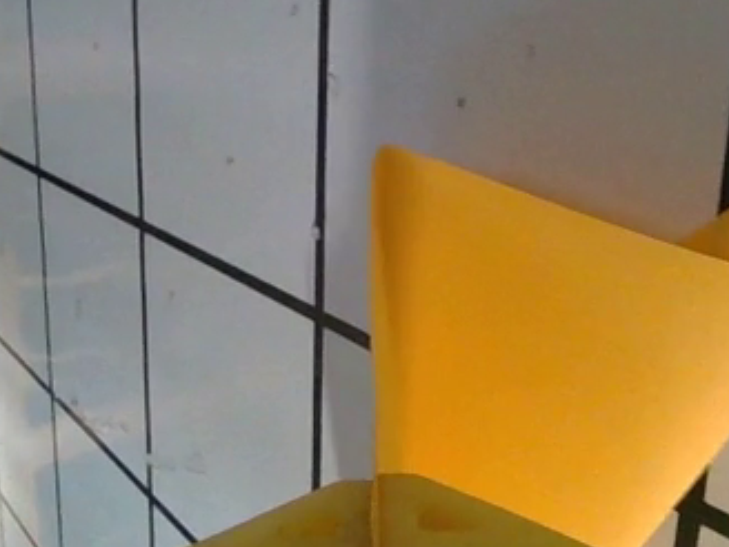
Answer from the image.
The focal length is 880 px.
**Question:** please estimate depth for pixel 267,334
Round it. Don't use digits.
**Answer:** twenty-three centimetres

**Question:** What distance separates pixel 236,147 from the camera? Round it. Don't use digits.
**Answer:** twenty-three centimetres

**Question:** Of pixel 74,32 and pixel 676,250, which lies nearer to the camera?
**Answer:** pixel 676,250

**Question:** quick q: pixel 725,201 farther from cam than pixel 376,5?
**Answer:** no

